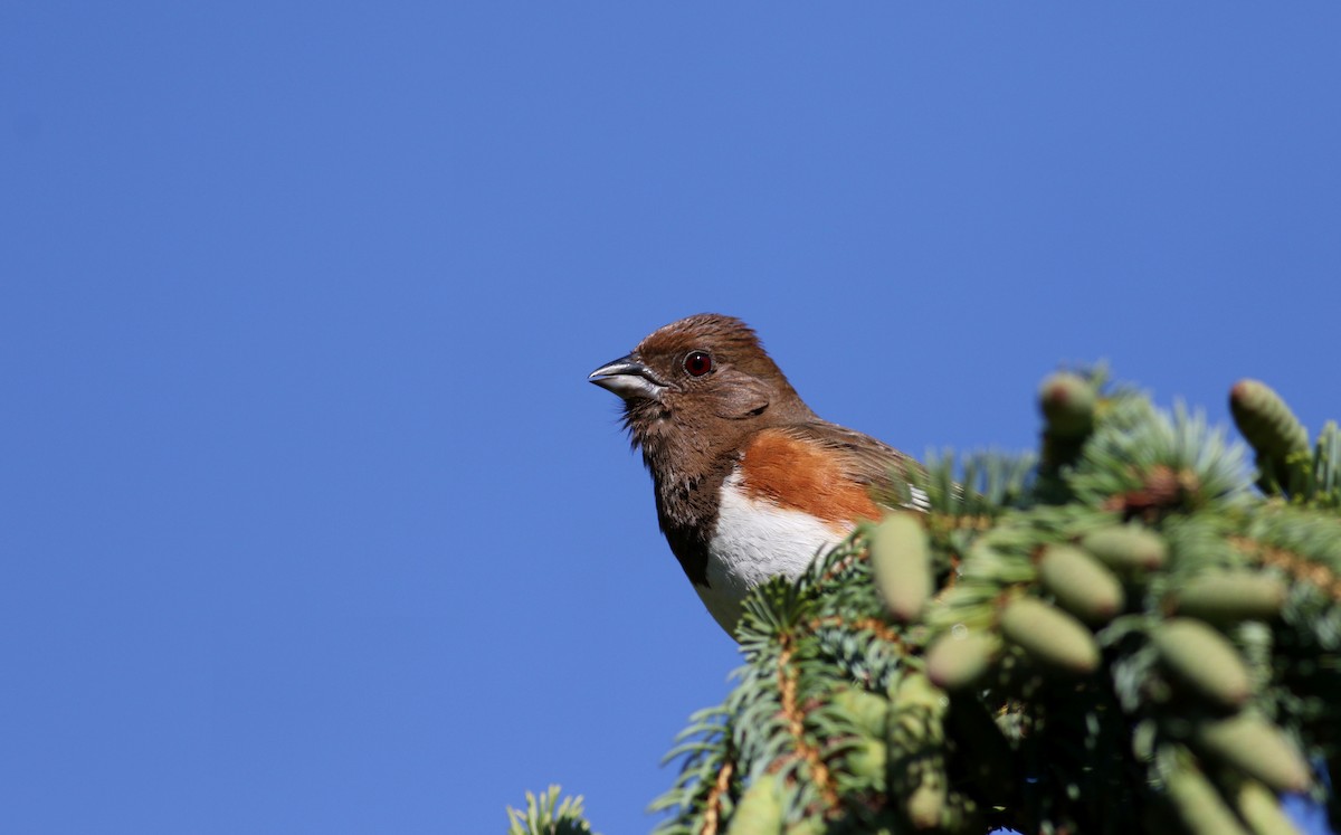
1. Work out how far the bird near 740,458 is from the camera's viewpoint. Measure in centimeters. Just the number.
34.6
